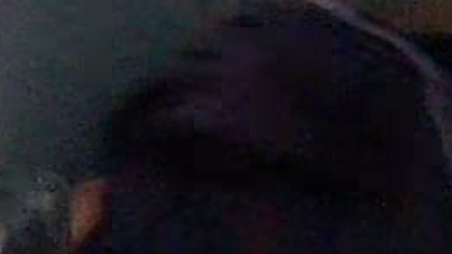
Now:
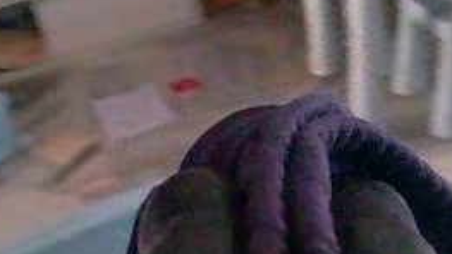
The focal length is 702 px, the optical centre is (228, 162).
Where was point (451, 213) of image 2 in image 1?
on the gripper
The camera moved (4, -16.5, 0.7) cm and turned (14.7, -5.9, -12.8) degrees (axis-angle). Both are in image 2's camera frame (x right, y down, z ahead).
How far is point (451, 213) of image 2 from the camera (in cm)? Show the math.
Same point in image 1: it moves with the camera, so can't triangulate
Depth ≈ 9.8 cm
